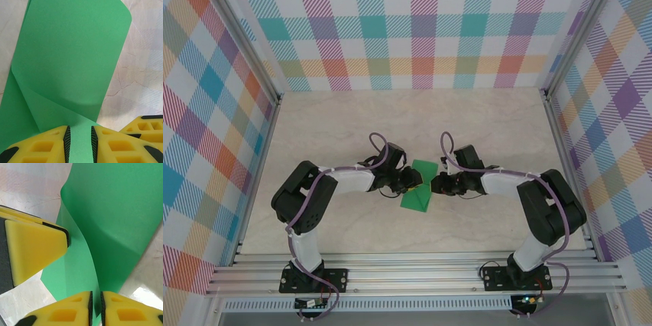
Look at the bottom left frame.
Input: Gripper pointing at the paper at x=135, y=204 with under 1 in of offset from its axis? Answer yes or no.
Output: no
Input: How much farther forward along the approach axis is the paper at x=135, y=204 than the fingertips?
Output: I'd say 0.034 m.
